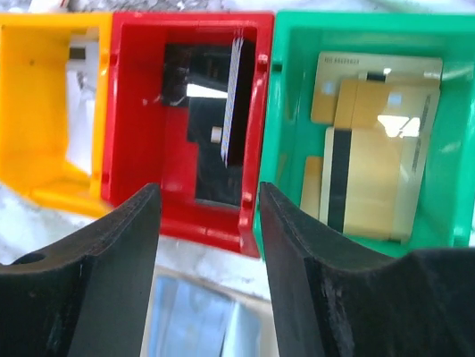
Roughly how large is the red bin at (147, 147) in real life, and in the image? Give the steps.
Actual size ~ 17.3 cm
Opposite edges: (178, 237), (193, 13)
Size in pixels = sqrt((193 - 178)**2 + (237 - 13)**2) = 225 px
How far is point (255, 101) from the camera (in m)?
0.226
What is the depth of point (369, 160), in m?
0.266
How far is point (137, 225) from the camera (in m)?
0.107
